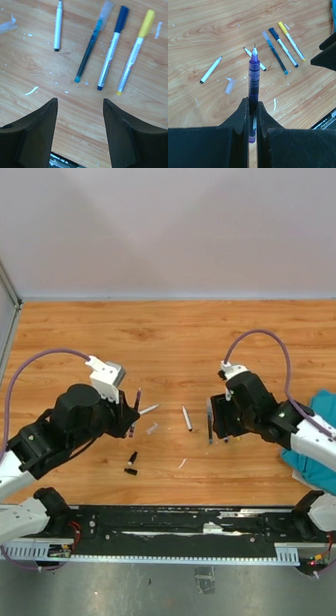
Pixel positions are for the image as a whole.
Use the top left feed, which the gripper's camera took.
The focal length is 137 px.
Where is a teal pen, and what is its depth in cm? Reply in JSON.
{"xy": [87, 55], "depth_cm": 23.3}
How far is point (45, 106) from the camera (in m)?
0.116
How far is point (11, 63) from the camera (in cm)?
26.7
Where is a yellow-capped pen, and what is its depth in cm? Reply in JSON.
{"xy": [134, 52], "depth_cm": 21.8}
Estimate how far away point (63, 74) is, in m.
0.254
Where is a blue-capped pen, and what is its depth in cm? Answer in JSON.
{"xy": [112, 49], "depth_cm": 22.3}
